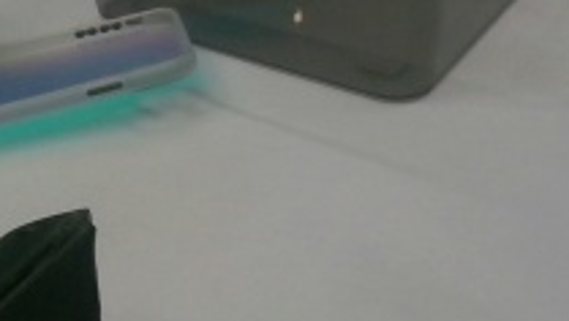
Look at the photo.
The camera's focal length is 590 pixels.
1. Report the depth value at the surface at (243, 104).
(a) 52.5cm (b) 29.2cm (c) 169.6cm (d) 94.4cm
(b)
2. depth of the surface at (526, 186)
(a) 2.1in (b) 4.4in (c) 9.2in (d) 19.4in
(c)
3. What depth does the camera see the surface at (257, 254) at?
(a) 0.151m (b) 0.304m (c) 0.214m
(c)
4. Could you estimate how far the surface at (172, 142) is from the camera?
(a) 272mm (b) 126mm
(a)
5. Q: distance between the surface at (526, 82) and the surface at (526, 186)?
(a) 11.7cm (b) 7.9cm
(b)
